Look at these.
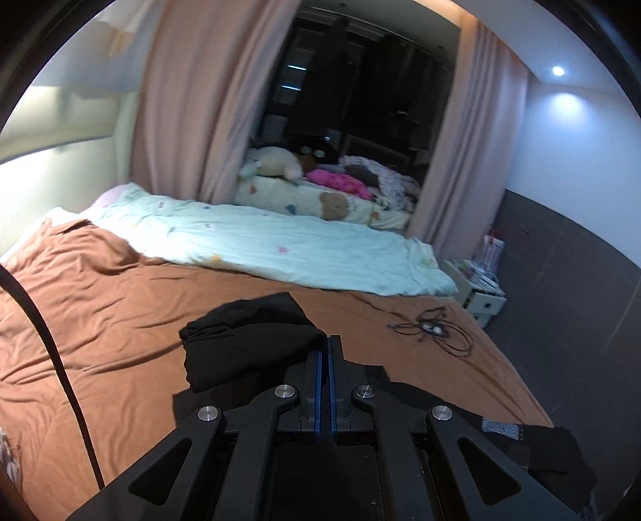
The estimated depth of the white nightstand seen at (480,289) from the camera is 1.32 m.
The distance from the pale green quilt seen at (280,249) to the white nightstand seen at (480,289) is 1.24 m.
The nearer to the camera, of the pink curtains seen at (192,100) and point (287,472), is point (287,472).
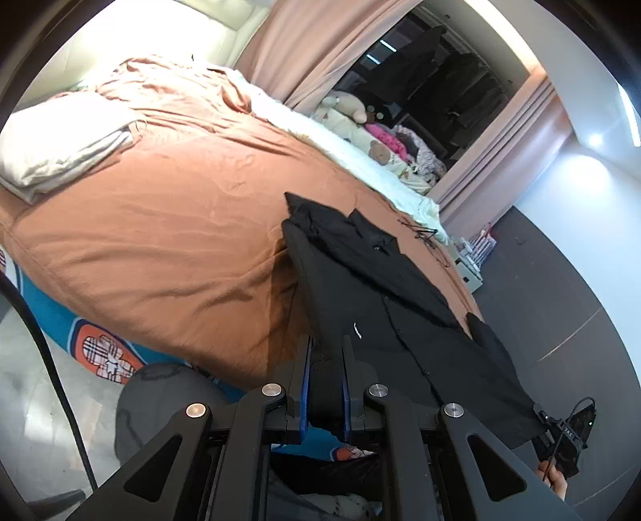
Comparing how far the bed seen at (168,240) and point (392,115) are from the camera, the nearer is the bed seen at (168,240).
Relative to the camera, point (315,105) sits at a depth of 1.42 m.
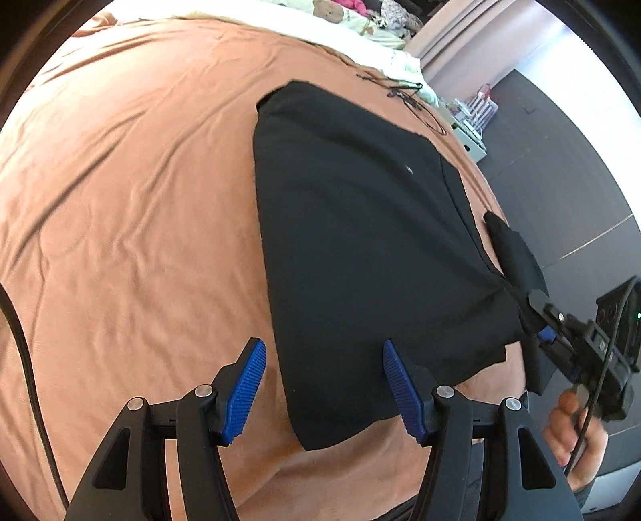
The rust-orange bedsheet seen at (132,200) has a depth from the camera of 0.15 m.
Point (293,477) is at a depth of 0.12 m.
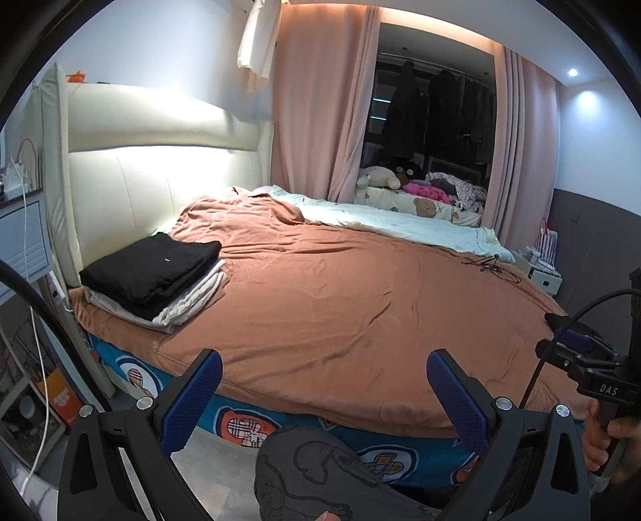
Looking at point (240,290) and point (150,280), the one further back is point (240,290).
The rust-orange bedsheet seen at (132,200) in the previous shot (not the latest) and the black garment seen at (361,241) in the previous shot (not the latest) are 0.19 m apart.
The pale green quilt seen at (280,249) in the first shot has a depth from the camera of 0.94 m.
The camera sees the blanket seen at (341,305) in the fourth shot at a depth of 0.60 m.
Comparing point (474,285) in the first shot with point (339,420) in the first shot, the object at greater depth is point (474,285) in the first shot.
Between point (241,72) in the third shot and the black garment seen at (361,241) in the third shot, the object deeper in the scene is point (241,72) in the third shot.
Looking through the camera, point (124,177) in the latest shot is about 0.61 m away.
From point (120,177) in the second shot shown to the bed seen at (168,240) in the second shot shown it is 0.17 m.
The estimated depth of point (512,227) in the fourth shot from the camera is 1.54 m.
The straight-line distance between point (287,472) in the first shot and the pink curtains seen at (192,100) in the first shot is 1.48 m.
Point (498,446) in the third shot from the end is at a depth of 0.04 m.
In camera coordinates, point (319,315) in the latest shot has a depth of 0.55 m.
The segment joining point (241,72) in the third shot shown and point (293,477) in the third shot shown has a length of 0.52 m.
